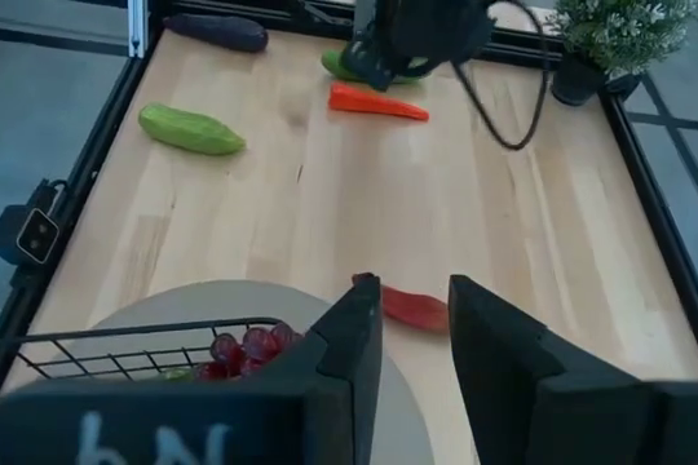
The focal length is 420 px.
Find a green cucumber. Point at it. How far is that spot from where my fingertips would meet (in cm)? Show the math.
Where the fingertips would meet: pixel (406, 300), depth ≈ 10.9 cm
Green cucumber: pixel (184, 129), depth ≈ 49.5 cm
Forward = object depth - fingertip depth = 49.5 - 10.9 = 38.6 cm
Right of the fingertips ≈ -22.6 cm
Down from the fingertips ≈ -13.7 cm
Total distance = sqrt(forward^2 + right^2 + down^2) = sqrt(38.6^2 + (-22.6)^2 + (-13.7)^2) = 46.8 cm
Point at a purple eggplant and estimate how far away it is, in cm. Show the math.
Location: (233, 32)
Edge pixels: (164, 21), (266, 38)
Span in pixels = sqrt((266 - 164)^2 + (38 - 21)^2) = 103 px
True span ≈ 16.0 cm
Depth = focal length * true span / span in pixels = 420 * 16.0 / 103 = 65.2 cm
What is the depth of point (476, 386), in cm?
8.4
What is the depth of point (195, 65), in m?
0.605
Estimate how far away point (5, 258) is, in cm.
38.5
